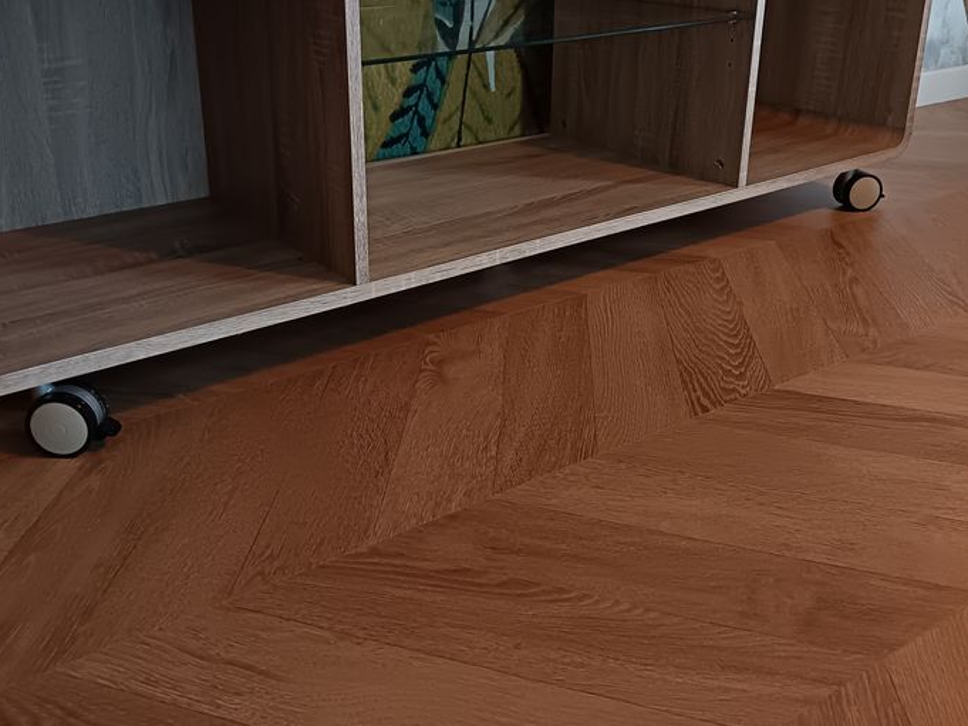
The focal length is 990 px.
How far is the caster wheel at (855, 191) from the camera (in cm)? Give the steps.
Edge pixels: (831, 191), (884, 191)
Actual size: about 8.3 cm
Size in pixels = 884 - 831 = 53 px
Distance = focal length * actual size / size in pixels = 990 * 8.3 / 53 = 155.0 cm
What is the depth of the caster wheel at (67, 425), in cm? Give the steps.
Edge pixels: (25, 424), (121, 424)
Actual size: about 8.8 cm
Size in pixels = 121 - 25 = 96 px
Distance = focal length * actual size / size in pixels = 990 * 8.8 / 96 = 90.8 cm
